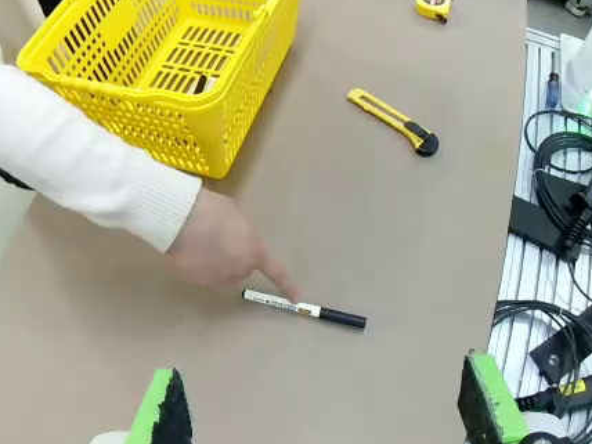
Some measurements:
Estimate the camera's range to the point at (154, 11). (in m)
0.679 metres
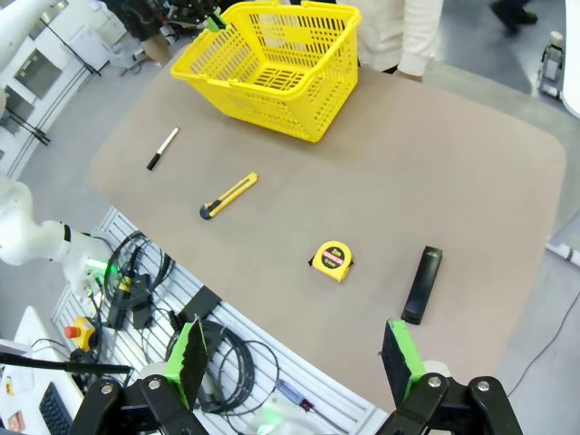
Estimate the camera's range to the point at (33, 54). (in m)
2.538 metres
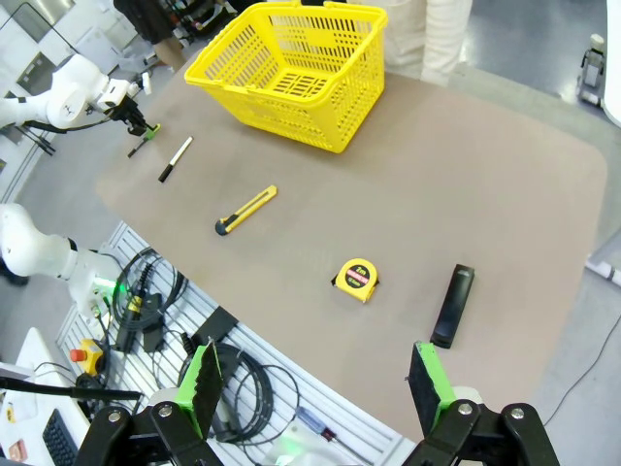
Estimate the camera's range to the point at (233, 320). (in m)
0.754 metres
